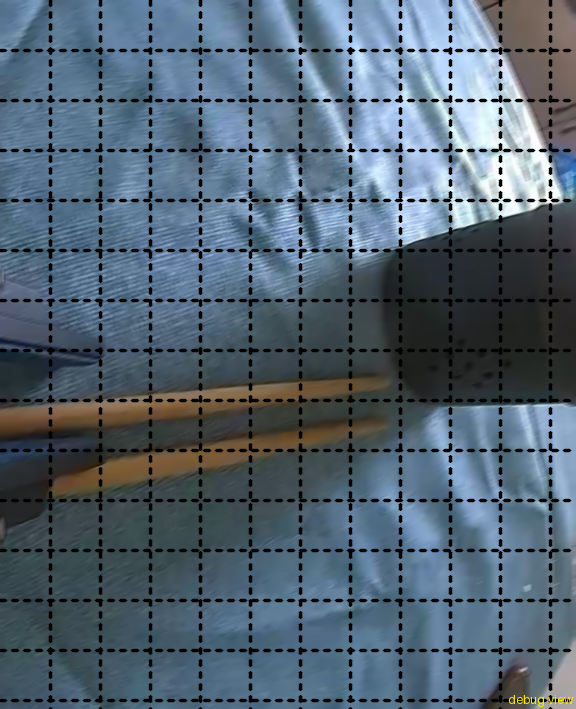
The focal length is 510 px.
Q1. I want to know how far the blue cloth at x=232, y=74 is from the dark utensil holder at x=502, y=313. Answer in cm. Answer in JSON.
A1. {"value_cm": 13}

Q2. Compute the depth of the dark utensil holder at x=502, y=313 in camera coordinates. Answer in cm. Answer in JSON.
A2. {"value_cm": 17}

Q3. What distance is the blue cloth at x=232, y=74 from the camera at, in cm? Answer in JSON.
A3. {"value_cm": 17}

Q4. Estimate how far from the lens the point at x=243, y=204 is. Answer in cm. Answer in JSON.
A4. {"value_cm": 17}

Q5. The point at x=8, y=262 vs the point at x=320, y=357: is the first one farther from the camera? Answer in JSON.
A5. {"value": false}

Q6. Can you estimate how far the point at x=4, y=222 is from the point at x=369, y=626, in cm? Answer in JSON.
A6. {"value_cm": 19}

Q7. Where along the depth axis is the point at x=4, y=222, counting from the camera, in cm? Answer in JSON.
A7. {"value_cm": 11}

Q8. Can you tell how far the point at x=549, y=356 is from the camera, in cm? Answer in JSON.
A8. {"value_cm": 16}

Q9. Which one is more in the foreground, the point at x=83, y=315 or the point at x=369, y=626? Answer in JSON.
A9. {"value": "point at x=83, y=315"}

